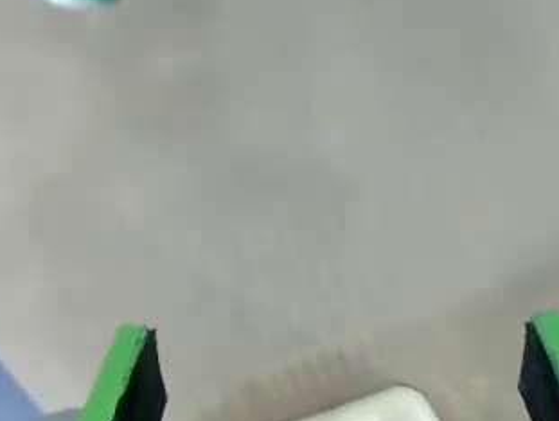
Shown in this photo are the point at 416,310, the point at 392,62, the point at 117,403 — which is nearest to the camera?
the point at 117,403

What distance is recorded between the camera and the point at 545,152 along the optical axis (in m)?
0.295

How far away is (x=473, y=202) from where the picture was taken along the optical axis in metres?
0.313

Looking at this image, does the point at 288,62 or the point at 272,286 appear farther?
the point at 272,286

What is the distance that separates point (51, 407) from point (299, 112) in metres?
0.287

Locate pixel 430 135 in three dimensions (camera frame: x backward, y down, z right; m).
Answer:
(-0.304, -0.035, 0.072)

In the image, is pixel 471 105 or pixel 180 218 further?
pixel 180 218

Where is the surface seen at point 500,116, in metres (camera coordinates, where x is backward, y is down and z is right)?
(-0.293, -0.044, 0.104)

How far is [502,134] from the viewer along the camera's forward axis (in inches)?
11.65

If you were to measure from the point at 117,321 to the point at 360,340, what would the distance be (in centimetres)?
14.8

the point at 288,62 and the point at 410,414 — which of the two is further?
the point at 410,414

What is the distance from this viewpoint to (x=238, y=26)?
0.302 meters

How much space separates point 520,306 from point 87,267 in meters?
0.248

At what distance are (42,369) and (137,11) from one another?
0.255 m

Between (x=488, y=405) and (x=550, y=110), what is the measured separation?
180 mm

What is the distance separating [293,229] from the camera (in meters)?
0.339

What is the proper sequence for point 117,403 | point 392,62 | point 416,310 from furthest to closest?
point 416,310 > point 392,62 > point 117,403

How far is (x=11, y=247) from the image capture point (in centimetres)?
38.7

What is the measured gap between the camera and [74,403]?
430mm

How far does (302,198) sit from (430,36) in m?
0.104

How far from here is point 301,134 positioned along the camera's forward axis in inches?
12.49

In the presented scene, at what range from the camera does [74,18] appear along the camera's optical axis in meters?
0.318

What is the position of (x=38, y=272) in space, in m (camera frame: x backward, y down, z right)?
(-0.389, 0.040, -0.151)
